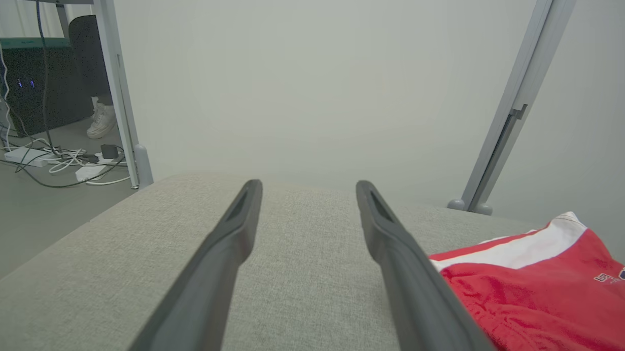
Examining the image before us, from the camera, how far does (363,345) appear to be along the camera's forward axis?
0.603ft

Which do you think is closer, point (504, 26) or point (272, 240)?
point (272, 240)

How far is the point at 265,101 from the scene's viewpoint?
65.2 centimetres

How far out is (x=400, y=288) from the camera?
0.214ft

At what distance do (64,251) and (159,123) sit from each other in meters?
0.593

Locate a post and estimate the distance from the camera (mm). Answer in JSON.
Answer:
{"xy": [119, 97], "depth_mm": 765}

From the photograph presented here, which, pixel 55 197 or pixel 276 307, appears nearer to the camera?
pixel 276 307

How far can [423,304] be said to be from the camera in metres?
0.059

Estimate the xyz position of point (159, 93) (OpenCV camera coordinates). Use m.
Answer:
(-0.442, -0.237, 0.710)

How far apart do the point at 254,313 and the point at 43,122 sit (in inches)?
77.55

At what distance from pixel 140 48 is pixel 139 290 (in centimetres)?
71.2

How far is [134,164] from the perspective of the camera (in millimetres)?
877

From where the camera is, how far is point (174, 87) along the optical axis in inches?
27.23

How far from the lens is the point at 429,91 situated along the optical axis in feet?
1.824

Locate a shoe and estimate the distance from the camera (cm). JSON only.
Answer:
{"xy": [102, 121], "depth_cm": 146.3}

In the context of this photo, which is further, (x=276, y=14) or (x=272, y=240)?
(x=276, y=14)

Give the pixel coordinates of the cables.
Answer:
(58,162)

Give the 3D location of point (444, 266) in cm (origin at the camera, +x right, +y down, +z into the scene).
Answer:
(13.7, 9.5, 25.4)

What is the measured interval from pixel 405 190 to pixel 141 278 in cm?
61.0

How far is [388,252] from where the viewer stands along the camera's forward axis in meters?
0.074

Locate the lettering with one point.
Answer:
(622, 281)
